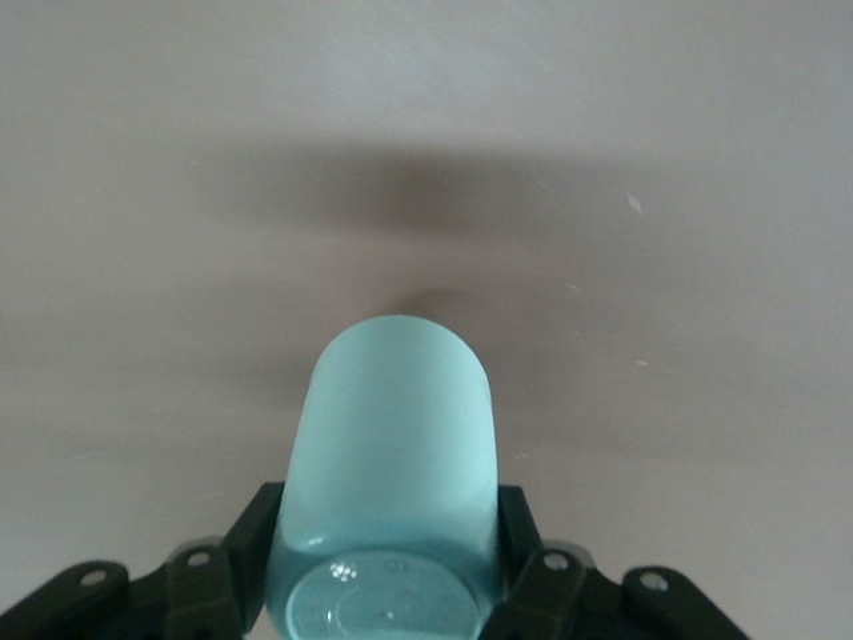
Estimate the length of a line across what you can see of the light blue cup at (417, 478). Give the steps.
Real span ≈ 6.0 cm
Edge pixels: (287, 478), (496, 478)
Span in pixels = 496 − 287 = 209 px
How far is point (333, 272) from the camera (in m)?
0.238
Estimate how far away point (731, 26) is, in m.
0.197
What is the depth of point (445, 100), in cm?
20.9
